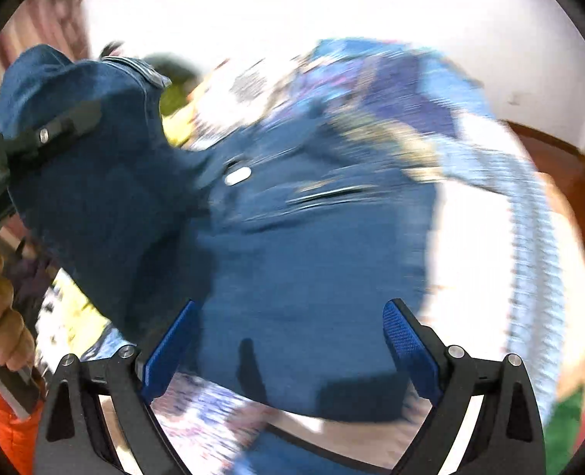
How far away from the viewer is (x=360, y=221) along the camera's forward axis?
196 mm

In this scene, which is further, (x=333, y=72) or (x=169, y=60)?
(x=169, y=60)

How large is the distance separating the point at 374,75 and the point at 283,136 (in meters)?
0.269

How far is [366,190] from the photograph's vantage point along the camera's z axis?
0.206 m

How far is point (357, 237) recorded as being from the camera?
19.1 centimetres

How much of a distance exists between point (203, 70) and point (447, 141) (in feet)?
5.437

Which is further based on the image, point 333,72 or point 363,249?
point 333,72

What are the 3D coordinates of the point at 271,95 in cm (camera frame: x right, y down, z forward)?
(-4.6, -32.7, 47.7)

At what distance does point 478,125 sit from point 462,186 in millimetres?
268

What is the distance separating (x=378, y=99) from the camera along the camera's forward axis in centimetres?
34.4

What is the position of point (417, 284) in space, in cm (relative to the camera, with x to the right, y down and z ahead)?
(9.5, 3.5, 16.0)

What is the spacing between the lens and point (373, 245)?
0.184 metres

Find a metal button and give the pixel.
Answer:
(238, 175)

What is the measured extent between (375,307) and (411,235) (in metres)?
0.067

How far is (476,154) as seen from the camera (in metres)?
0.248

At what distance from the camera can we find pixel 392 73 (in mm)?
369

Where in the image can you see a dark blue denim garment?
[296, 253]

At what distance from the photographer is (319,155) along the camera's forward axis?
0.235m

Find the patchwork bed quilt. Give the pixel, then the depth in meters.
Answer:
[412,99], 0.356 meters

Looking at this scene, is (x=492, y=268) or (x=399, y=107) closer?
(x=492, y=268)
